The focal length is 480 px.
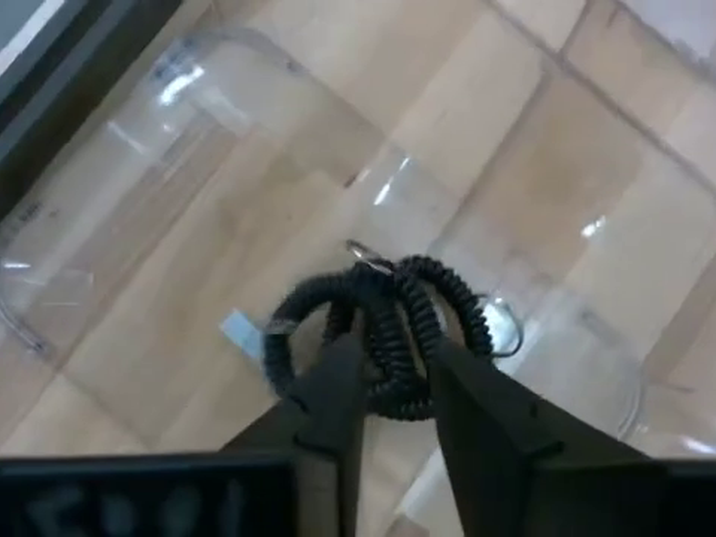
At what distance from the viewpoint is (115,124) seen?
207 mm

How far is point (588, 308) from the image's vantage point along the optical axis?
0.22 meters

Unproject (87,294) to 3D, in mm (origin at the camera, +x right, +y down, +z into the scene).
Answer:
(-115, 11, 204)

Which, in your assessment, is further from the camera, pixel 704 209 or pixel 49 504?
pixel 704 209

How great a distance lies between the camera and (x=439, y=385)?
9.4cm

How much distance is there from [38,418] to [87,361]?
30 millimetres

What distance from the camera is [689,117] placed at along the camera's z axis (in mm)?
238

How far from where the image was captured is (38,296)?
0.660ft

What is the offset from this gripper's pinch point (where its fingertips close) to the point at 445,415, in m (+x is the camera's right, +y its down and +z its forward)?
(0.006, 0.008, -0.018)

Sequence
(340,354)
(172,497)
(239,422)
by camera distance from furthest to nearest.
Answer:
(239,422)
(340,354)
(172,497)

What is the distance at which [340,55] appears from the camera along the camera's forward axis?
229mm

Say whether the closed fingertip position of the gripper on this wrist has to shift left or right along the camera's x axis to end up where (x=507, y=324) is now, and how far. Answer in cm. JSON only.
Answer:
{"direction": "right", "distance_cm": 5.6}

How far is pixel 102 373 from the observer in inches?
7.92

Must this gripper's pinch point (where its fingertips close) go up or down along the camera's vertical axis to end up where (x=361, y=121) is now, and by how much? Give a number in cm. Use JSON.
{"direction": "up", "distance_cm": 8.8}

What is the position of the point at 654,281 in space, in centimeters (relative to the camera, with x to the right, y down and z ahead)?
(13.9, 0.6, 22.5)

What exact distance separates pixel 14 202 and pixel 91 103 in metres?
0.05

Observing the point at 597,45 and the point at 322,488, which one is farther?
the point at 597,45

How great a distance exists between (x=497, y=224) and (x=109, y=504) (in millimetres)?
209

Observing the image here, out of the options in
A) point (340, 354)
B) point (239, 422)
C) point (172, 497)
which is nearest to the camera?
point (172, 497)

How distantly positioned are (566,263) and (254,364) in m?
0.15

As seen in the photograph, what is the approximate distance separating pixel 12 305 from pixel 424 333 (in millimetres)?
169

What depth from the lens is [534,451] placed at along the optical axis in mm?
60

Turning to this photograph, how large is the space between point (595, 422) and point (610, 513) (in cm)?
19.3

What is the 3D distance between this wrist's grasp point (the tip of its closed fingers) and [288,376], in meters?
0.09

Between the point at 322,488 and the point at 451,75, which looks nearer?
the point at 322,488

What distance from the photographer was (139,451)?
197mm

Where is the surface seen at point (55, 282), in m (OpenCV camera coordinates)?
(-0.128, 0.006, 0.203)
